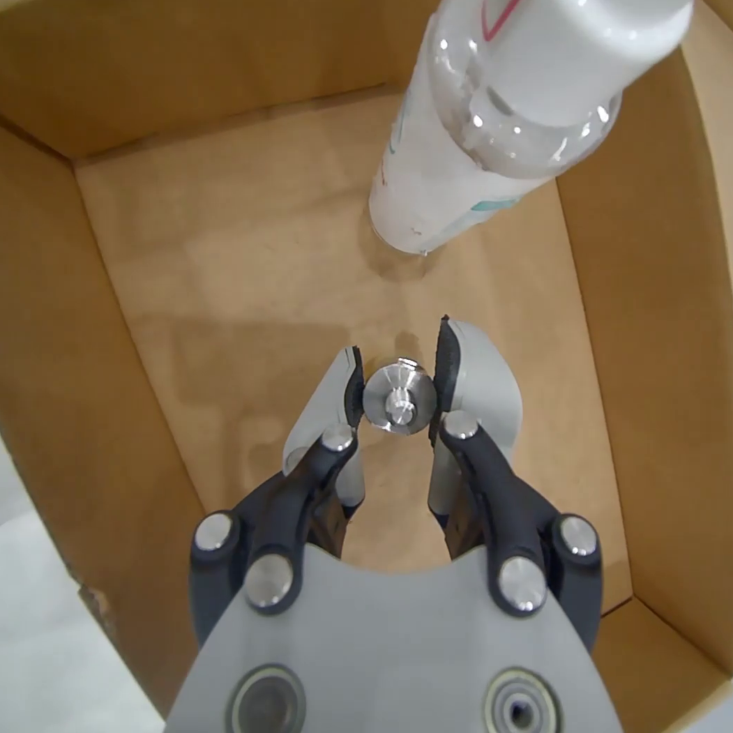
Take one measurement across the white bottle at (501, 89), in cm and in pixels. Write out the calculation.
Actual span ~ 3.9 cm
Edges: (425, 30), (587, 156)
Apparent span = sqrt((587 - 425)**2 + (156 - 30)**2) = 205 px
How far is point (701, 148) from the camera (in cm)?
10.3
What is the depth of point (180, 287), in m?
0.134
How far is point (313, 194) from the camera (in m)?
0.141
